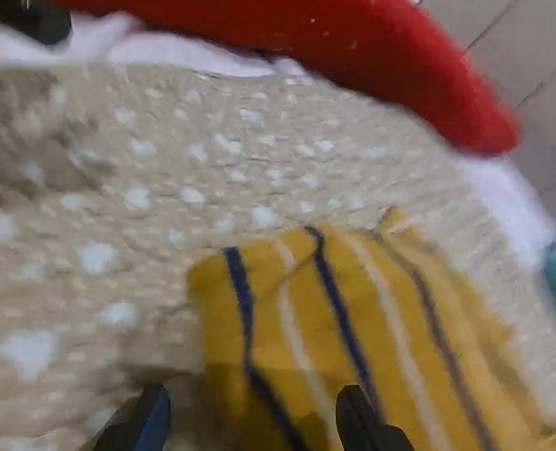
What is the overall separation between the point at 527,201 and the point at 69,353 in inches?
45.45

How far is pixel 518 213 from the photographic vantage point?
0.74m

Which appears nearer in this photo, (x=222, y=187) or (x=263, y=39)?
(x=222, y=187)

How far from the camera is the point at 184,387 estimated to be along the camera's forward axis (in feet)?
0.38

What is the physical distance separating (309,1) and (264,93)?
0.435 ft

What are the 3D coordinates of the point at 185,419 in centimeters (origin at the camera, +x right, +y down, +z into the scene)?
(-3.0, 6.3, 10.7)

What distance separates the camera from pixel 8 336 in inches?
3.46

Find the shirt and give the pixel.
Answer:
[357,314]

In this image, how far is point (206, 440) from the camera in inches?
4.17

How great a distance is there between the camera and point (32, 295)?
0.333 ft

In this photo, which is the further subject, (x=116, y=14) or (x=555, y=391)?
(x=555, y=391)

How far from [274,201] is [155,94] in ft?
0.34

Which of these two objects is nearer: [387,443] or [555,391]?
[387,443]

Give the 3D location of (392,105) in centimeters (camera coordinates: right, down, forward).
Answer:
(16.0, -17.4, 49.2)

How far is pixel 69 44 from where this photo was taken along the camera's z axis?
0.21m

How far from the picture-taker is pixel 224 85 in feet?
0.87

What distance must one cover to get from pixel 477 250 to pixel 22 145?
0.42m

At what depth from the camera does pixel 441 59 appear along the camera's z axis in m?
0.46
